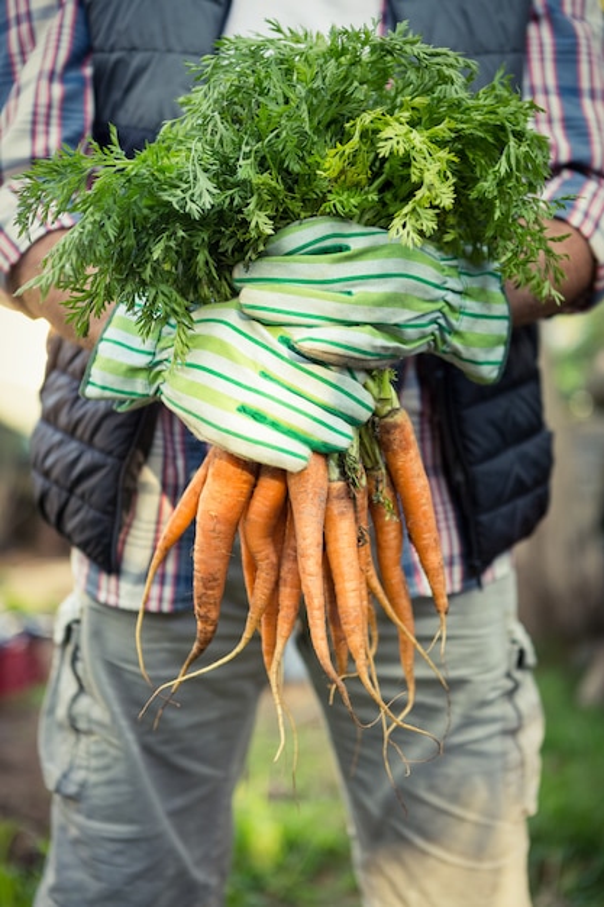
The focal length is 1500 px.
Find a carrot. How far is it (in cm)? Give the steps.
Pixel: (313, 557)
Opposite edges: (313, 452), (351, 710)
Size in pixels = sqrt((351 - 313)^2 + (710 - 452)^2) = 261 px
True size: about 19.8 cm
Distance from the camera = focal length * true size / size in pixels = 1500 * 19.8 / 261 = 113.8 cm
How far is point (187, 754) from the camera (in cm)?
134.3
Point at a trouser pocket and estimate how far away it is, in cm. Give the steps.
Pixel: (64, 709)
Opposite edges: (63, 794), (67, 599)
Size in pixels = sqrt((67 - 63)^2 + (794 - 599)^2) = 195 px
True size: about 17.8 cm
Distance from the camera = focal length * true size / size in pixels = 1500 * 17.8 / 195 = 136.9 cm
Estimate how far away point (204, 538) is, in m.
1.165
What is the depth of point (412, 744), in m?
1.326
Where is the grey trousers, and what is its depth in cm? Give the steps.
Pixel: (204, 741)
Opposite edges: (44, 767), (535, 758)
Size in pixels = sqrt((535 - 44)^2 + (767 - 758)^2) = 491 px
True size: about 43.8 cm
Distance from the camera = focal length * true size / size in pixels = 1500 * 43.8 / 491 = 133.8 cm
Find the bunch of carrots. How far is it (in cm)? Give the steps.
Pixel: (313, 554)
Opposite edges: (145, 673), (423, 475)
Size in pixels = sqrt((423 - 145)^2 + (673 - 475)^2) = 341 px
True size: about 26.7 cm
Distance from the camera = focal length * true size / size in pixels = 1500 * 26.7 / 341 = 117.4 cm
